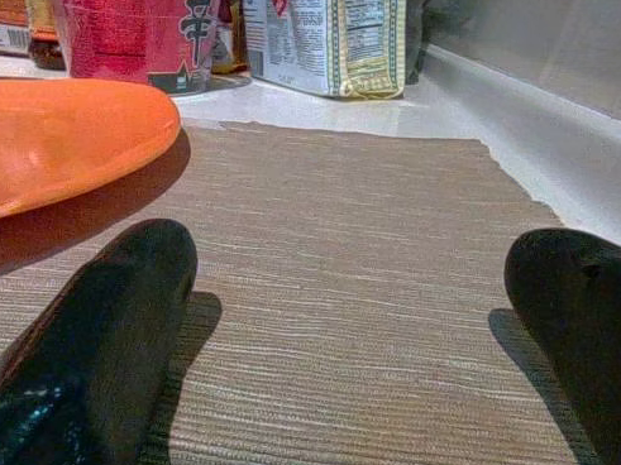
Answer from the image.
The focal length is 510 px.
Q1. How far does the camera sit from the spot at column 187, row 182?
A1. Around 19cm

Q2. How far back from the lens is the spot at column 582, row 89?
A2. Around 24cm

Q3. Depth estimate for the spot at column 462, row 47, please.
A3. Around 45cm

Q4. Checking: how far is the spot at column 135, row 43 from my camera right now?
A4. Around 34cm

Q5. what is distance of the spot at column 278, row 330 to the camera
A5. Around 11cm

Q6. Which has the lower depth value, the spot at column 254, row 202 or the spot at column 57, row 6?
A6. The spot at column 254, row 202

